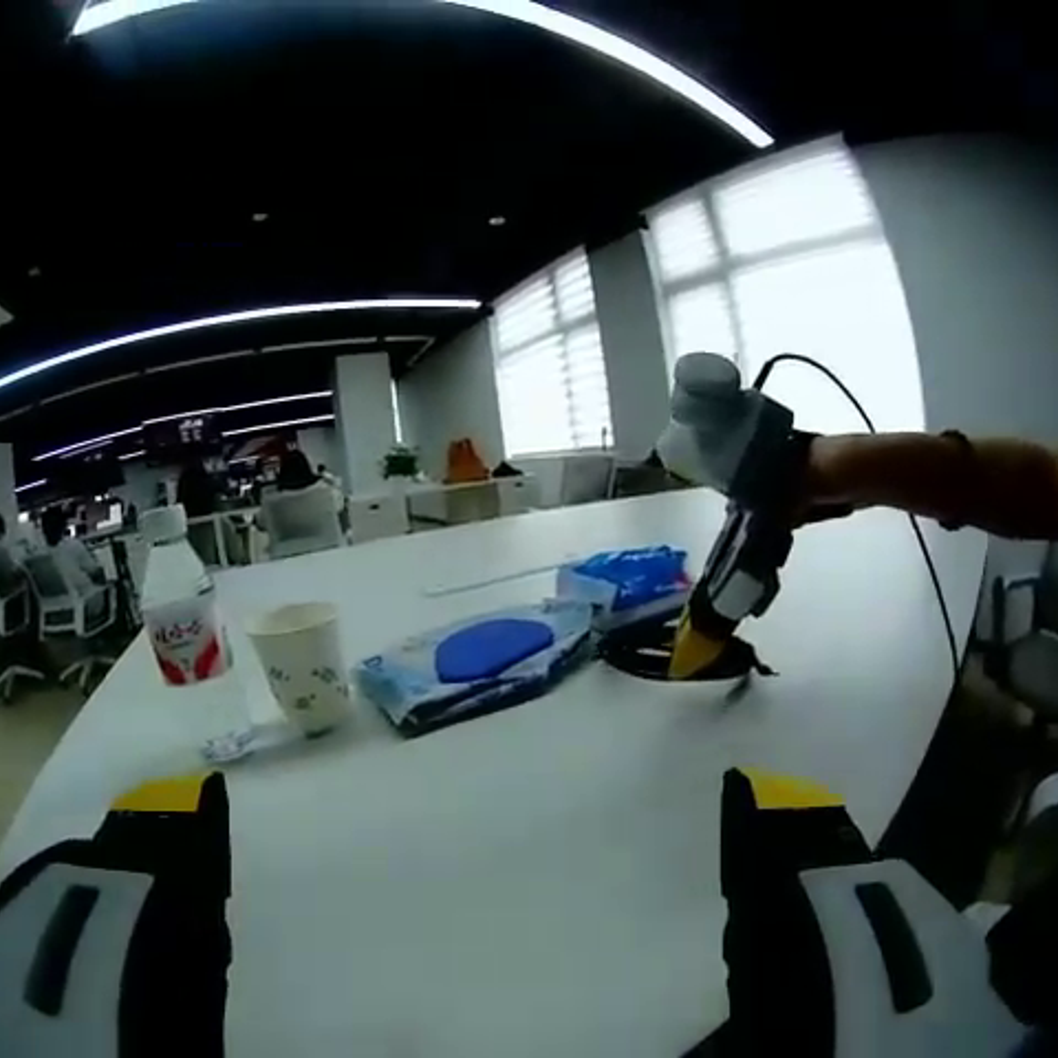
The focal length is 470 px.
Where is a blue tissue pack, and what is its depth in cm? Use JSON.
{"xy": [452, 673], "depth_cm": 35.6}
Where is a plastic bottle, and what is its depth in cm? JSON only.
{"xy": [181, 618], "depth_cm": 24.9}
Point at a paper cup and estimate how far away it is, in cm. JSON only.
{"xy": [296, 640], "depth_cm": 28.9}
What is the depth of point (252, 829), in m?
0.205
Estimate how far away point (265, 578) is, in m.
0.903
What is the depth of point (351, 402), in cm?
545.5
